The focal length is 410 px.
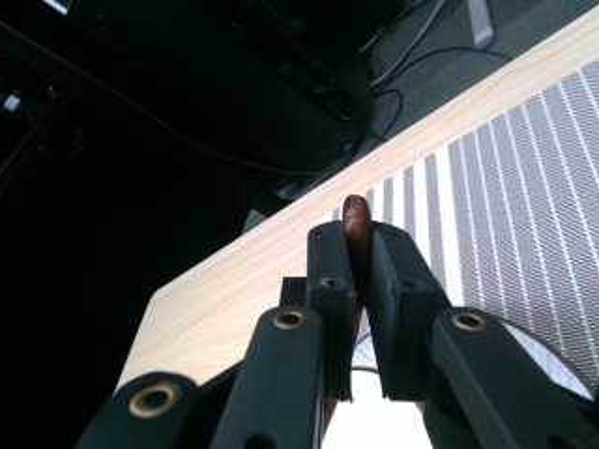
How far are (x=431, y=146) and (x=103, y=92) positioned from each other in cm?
122.6

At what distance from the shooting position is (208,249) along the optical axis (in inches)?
61.21

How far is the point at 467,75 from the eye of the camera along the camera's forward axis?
1372 millimetres

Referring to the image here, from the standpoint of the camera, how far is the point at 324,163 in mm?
1666

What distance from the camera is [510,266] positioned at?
0.237 m

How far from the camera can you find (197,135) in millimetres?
1496

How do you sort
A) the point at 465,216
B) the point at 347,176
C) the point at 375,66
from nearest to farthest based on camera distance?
the point at 465,216 < the point at 347,176 < the point at 375,66

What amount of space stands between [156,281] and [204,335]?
0.942m

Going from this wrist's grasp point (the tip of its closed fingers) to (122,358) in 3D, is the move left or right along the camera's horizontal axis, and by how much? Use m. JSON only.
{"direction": "left", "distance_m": 0.548}

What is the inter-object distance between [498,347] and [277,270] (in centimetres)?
39.7

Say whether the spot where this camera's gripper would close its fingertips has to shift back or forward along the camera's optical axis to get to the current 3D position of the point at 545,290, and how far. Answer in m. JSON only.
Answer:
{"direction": "forward", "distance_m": 0.102}

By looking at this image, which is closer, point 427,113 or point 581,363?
point 581,363

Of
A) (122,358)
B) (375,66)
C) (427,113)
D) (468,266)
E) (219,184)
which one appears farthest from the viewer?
(375,66)

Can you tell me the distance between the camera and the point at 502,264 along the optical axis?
0.792ft

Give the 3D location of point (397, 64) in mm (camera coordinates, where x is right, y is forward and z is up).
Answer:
(436, 1782, 709)

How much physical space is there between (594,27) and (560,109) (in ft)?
0.221

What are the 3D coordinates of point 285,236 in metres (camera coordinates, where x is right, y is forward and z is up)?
(-0.016, 0.474, -0.014)

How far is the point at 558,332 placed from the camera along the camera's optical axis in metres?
0.199

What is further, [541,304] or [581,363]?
[541,304]

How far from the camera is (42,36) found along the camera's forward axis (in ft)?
3.874

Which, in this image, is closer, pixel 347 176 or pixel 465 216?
pixel 465 216

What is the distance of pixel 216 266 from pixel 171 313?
12.9cm

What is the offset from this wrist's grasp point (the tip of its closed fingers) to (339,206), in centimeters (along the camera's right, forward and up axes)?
(2.8, 30.2, 2.5)

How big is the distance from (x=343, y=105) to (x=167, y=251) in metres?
0.894

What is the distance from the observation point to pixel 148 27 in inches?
49.86

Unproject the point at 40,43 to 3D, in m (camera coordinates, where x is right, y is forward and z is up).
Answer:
(-0.738, 1.177, 0.515)

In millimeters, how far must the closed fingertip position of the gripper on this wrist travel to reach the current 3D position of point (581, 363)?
153
